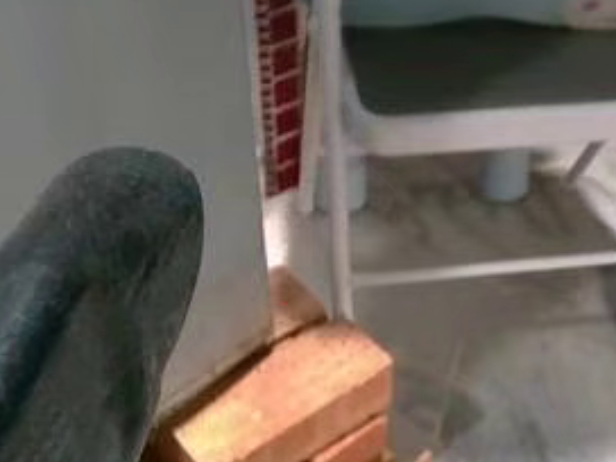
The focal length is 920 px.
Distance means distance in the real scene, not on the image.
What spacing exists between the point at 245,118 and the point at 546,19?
0.38 m

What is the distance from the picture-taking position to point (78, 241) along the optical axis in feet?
0.28

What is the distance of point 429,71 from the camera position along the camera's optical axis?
882mm

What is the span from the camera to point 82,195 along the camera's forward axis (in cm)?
9.6

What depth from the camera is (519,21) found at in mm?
931

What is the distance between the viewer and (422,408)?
1.06 m

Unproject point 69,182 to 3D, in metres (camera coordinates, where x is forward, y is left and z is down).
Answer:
(0.101, 0.025, -0.005)

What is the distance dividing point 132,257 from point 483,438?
0.99 m

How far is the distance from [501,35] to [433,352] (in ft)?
1.34

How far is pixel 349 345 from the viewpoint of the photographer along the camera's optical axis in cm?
88.3

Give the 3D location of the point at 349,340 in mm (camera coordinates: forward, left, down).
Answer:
(888, -43, 105)

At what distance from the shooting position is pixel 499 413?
3.443 feet

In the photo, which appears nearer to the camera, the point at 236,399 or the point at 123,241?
the point at 123,241

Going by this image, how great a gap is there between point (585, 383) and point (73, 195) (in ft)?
3.47

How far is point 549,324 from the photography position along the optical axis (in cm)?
115.1

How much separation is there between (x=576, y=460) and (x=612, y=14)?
48.5 centimetres

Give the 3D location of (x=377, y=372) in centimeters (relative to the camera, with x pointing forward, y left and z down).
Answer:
(86.2, -6.7, 13.1)

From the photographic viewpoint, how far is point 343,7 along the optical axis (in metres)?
0.89

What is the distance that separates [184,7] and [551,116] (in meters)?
0.39

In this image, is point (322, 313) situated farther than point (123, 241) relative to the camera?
Yes
